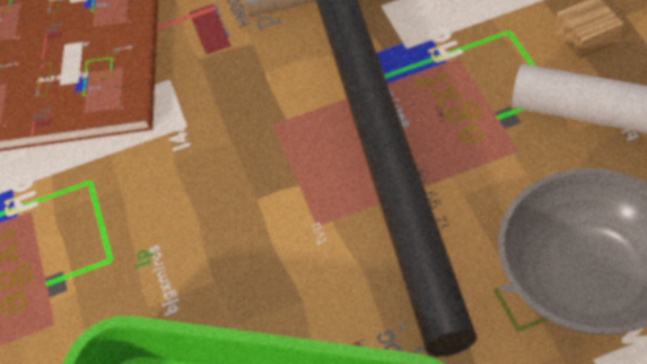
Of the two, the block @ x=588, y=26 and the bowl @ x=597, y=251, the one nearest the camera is the bowl.
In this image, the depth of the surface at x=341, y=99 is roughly 542 millimetres.
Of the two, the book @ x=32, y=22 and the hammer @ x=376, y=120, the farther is the book.
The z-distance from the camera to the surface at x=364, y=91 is 510 millimetres.
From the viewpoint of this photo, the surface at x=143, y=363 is 454 millimetres away.
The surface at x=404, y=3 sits 582 millimetres from the camera.
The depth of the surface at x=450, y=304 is 428 millimetres.
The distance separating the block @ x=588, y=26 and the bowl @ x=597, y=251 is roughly 145 millimetres.
